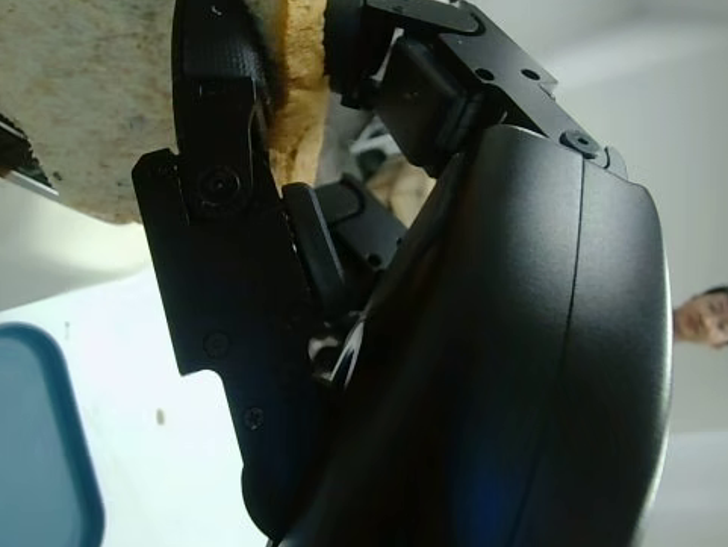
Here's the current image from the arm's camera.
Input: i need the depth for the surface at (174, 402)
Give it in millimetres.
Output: 407 millimetres.
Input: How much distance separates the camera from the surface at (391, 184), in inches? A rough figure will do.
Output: 126 inches.
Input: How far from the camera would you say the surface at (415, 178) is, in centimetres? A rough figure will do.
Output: 310 centimetres.
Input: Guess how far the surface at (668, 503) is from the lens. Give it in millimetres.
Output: 3490 millimetres.
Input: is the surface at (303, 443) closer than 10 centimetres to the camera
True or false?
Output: True.
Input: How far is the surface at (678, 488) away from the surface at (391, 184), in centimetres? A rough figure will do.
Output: 297 centimetres.
